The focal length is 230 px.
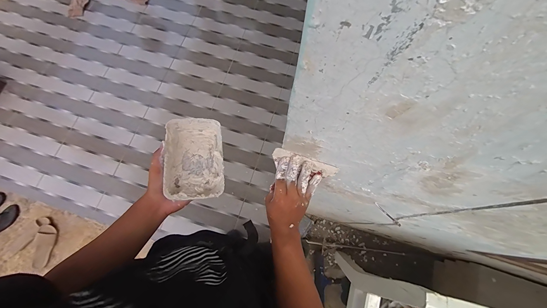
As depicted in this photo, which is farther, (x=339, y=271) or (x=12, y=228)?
(x=12, y=228)

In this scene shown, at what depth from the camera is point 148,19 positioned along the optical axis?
198.0cm

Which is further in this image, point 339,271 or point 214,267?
point 339,271

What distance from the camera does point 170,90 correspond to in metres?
1.694

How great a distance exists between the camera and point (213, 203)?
141.8 centimetres

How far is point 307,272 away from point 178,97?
1599 mm

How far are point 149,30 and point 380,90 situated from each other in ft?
7.445

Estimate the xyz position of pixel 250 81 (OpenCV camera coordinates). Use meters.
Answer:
(-0.170, -0.534, 1.717)

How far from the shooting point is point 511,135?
20.5 cm

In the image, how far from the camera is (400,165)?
332mm

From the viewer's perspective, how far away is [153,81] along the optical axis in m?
1.707

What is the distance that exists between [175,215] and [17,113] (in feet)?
4.570

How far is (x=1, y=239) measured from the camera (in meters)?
1.547

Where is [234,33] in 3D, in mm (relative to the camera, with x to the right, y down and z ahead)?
(-322, -995, 1921)

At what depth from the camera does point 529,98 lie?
15.9 cm

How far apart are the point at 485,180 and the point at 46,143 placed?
86.25 inches

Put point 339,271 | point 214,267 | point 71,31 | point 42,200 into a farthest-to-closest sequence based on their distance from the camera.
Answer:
1. point 71,31
2. point 42,200
3. point 339,271
4. point 214,267

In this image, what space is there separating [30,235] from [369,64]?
2.151m

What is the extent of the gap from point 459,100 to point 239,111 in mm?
1543

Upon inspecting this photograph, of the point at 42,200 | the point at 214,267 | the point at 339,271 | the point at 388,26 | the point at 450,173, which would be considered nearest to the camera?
the point at 388,26

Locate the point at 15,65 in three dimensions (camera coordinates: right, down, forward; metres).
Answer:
(-1.965, -0.673, 1.773)

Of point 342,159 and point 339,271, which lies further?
point 339,271

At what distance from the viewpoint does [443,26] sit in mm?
126
